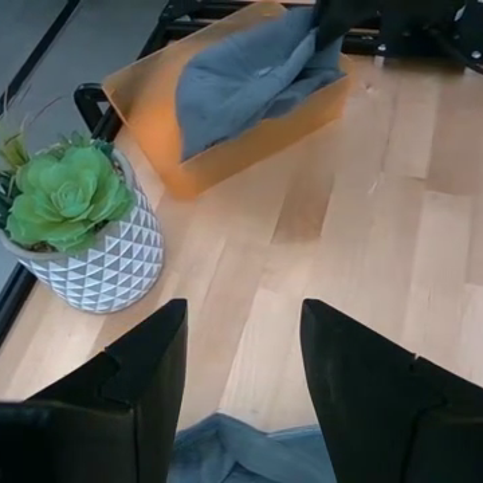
**what's the forward distance to the plant seen at column 52, row 196 from the fingertips along the gripper's pointing direction
Options: 0.506 m | 0.114 m | 0.240 m | 1.066 m**
0.240 m

**What's the left-right separation from the fingertips to the plant seen at column 52, row 196?
Options: 0.127 m right | 0.127 m left**
0.127 m left

